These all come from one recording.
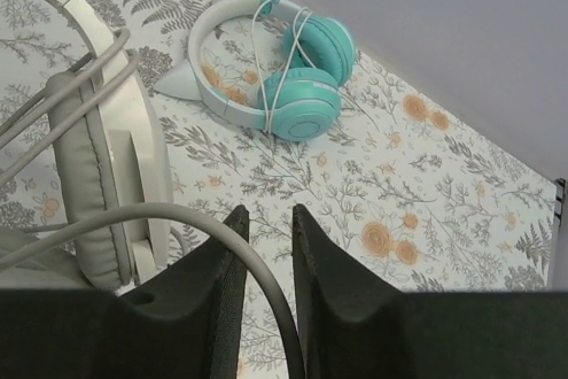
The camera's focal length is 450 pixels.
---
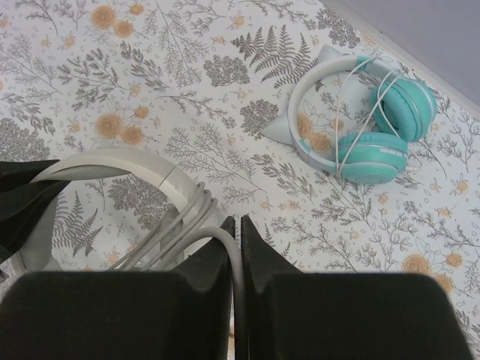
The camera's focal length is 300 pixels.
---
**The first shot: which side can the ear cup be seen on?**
Left.

